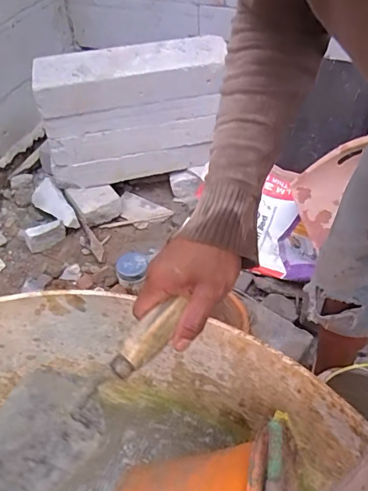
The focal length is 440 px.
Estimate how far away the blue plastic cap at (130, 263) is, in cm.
129.7
